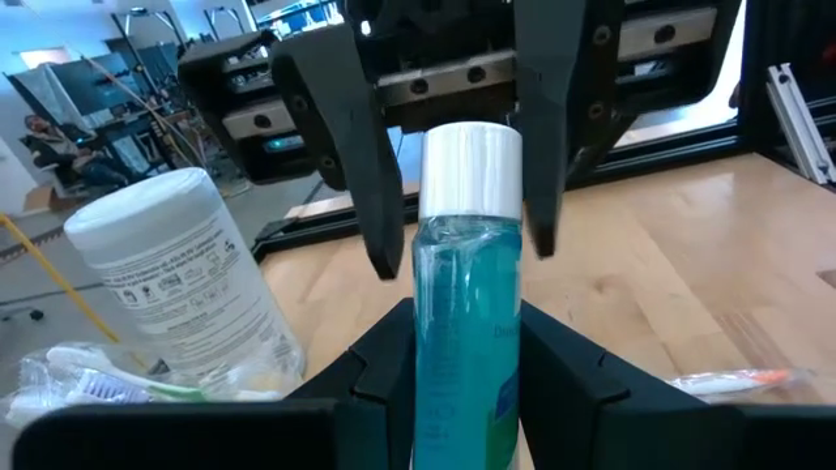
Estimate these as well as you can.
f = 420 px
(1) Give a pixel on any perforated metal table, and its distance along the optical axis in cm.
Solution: I don't see any perforated metal table in this image.
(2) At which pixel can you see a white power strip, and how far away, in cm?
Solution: I can't find the white power strip in this picture.
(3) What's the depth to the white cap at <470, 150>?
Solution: 8.4 centimetres.
